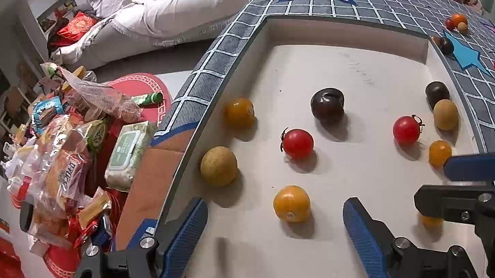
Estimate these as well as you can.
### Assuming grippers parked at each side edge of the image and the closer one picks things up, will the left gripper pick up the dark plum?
no

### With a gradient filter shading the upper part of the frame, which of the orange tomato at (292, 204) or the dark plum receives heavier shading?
the dark plum

